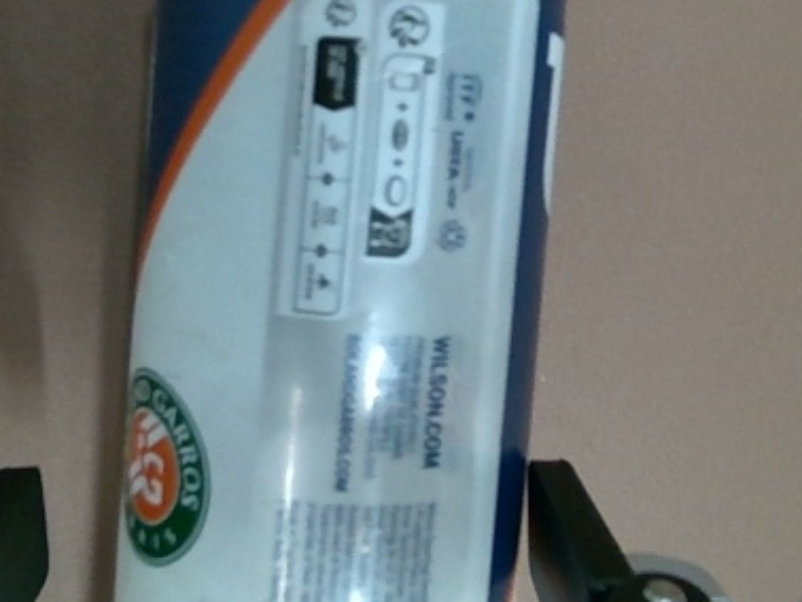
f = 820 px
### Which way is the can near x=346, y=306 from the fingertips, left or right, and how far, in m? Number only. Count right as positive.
+0.011

